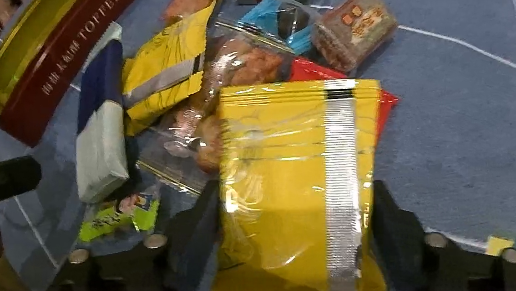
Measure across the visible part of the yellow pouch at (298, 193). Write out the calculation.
Actual size ≈ 5.9 cm
Edge pixels: (220, 197), (372, 191)
Size in the image = √((372 - 220)² + (197 - 191)²) = 152 px
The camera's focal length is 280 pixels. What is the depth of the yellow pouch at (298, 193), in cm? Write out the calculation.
Depth = focal length × actual size / size in the image = 280 × 5.9 / 152 = 10.9 cm
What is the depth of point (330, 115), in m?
0.114
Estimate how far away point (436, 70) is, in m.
0.160
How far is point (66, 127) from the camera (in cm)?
17.9
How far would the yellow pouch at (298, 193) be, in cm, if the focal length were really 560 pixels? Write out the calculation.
Depth = focal length × actual size / size in the image = 560 × 5.9 / 152 = 21.7 cm
